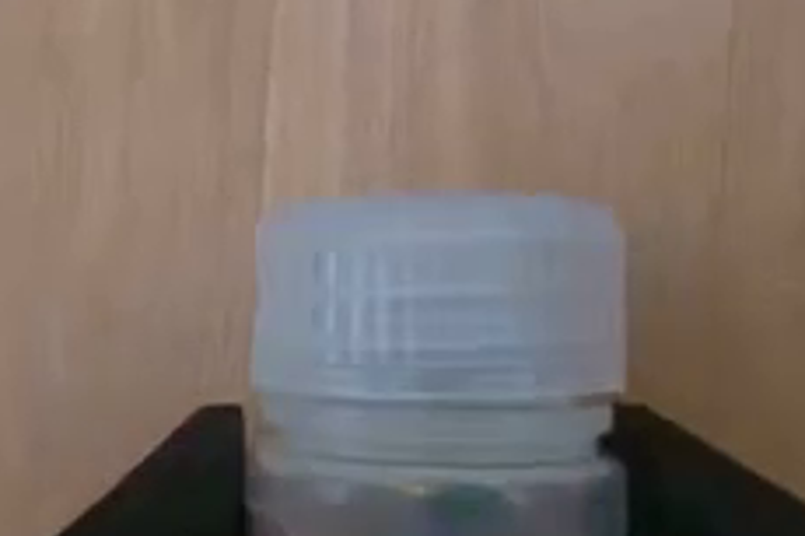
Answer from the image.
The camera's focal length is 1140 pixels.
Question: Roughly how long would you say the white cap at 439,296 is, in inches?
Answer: 1.2

